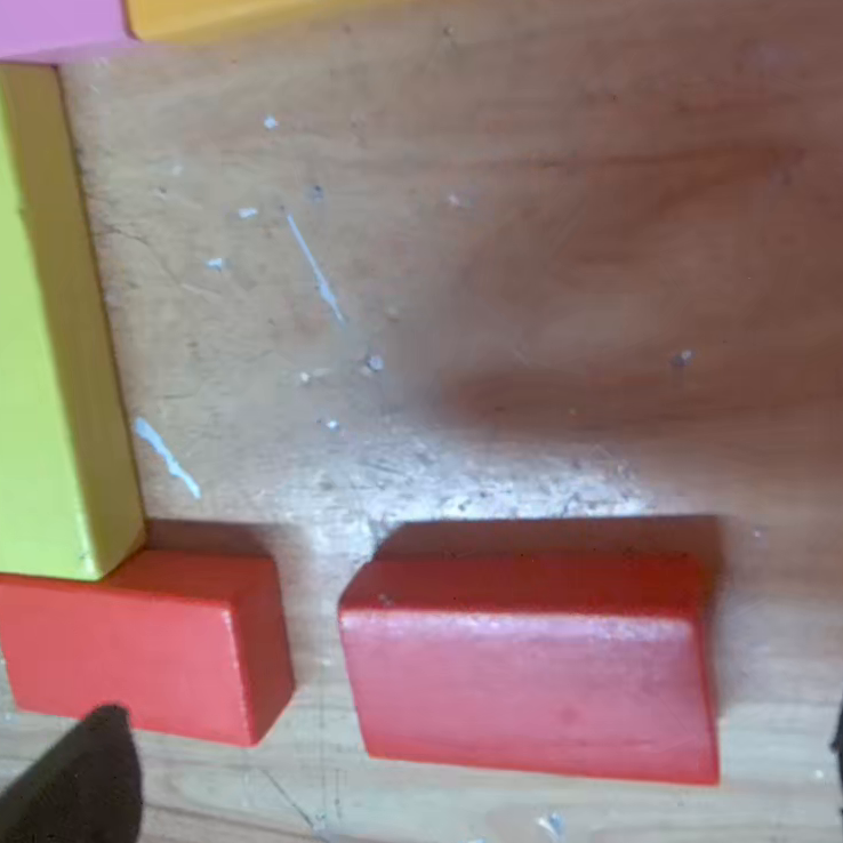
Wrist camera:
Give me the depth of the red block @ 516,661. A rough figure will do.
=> 125 millimeters.
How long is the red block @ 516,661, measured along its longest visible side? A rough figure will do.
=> 61 millimeters.
